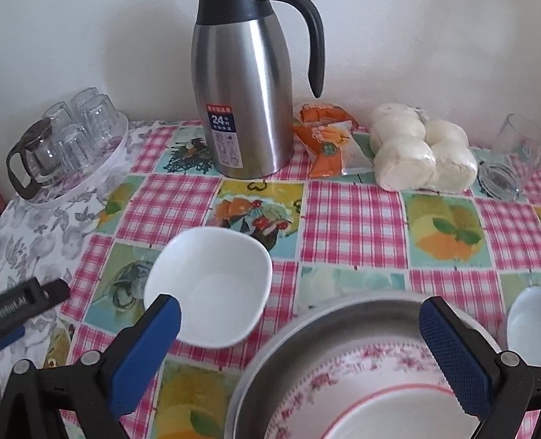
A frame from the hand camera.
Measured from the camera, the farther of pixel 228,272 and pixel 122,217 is pixel 122,217.
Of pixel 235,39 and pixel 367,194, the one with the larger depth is pixel 367,194.
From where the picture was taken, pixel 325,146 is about 362 millimetres away.
